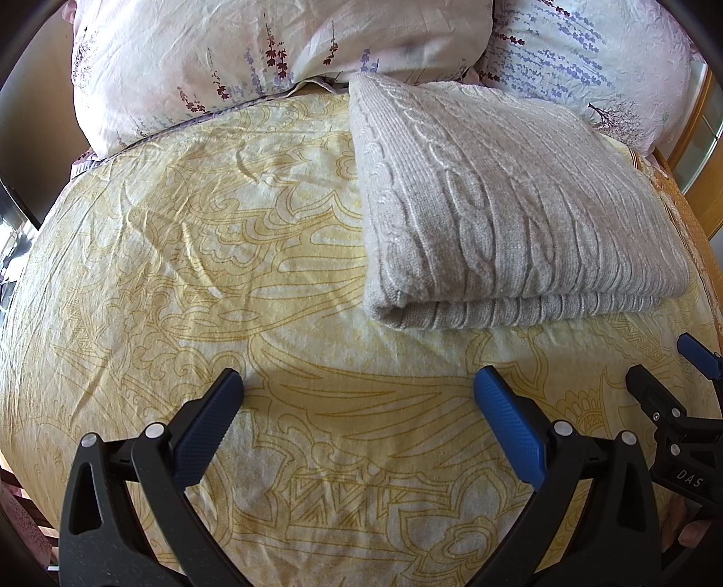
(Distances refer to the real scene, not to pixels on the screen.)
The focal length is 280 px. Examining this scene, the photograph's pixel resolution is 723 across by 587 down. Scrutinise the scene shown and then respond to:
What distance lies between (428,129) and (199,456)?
0.522ft

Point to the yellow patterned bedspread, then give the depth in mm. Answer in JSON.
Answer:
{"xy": [190, 253], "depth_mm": 148}

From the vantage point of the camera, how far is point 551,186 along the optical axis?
98 mm

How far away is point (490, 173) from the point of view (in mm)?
97

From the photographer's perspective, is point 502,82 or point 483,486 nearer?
point 483,486

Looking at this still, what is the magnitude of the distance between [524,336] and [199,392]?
0.159 meters

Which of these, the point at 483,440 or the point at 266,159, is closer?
the point at 483,440

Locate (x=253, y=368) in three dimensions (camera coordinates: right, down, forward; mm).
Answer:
(-47, 33, 112)

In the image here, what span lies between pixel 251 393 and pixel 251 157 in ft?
0.600

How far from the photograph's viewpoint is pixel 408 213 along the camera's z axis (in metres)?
0.095

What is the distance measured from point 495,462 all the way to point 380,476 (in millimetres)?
50

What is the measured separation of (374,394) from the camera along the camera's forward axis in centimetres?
10.8

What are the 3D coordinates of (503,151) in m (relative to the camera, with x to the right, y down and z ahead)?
(0.069, -0.069, 0.107)

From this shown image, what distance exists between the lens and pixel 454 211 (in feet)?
0.305

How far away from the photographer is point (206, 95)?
20.7 centimetres

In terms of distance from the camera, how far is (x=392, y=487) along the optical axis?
0.089m

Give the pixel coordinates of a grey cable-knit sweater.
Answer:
[505, 207]

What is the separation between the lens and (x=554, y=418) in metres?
0.098

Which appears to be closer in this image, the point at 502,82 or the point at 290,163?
the point at 290,163
